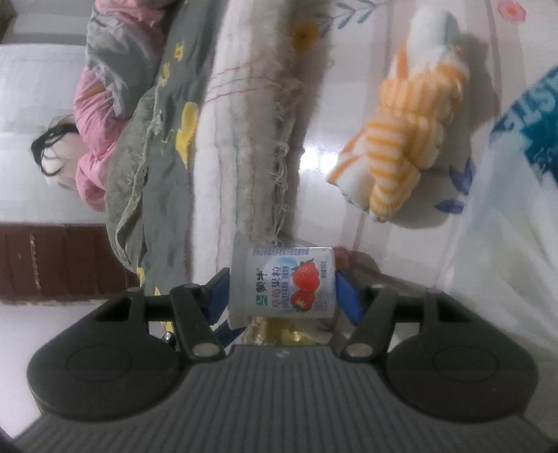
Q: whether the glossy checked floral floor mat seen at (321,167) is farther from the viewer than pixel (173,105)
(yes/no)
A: No
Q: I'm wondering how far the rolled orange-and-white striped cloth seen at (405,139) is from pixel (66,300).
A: 128.7 inches
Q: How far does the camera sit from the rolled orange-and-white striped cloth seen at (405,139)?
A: 4.4 inches
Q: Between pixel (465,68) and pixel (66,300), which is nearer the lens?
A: Pixel (465,68)
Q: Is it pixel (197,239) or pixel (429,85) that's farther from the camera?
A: Pixel (197,239)
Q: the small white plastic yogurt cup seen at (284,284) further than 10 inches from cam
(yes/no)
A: No
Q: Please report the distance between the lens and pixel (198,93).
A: 9.3 inches
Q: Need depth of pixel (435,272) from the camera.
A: 5.3 inches
